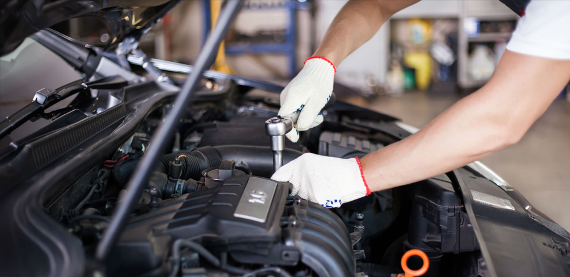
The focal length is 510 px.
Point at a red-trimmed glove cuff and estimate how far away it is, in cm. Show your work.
Pixel: (363, 176)
Opposite edges: (356, 157), (369, 195)
Size in the image = √((369 − 356)² + (195 − 157)²) = 40 px
True size ≈ 7.4 cm
Distance from the camera = focal length × true size ÷ size in the image = 510 × 7.4 ÷ 40 = 94.3 cm
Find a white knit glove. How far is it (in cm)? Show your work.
Pixel: (324, 179)
Opposite edges: (273, 174), (368, 186)
Size in the image = √((368 − 273)² + (186 − 174)²) = 96 px
True size ≈ 17.7 cm
Distance from the camera = focal length × true size ÷ size in the image = 510 × 17.7 ÷ 96 = 94.0 cm
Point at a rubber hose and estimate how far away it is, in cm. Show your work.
Pixel: (225, 153)
Opposite edges: (159, 162), (302, 153)
Size in the image = √((302 − 159)² + (162 − 153)²) = 143 px
True size ≈ 31.1 cm
Distance from the camera = focal length × true size ÷ size in the image = 510 × 31.1 ÷ 143 = 110.9 cm
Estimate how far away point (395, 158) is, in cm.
92.1
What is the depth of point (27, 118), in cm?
95.0
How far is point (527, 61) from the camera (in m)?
0.823
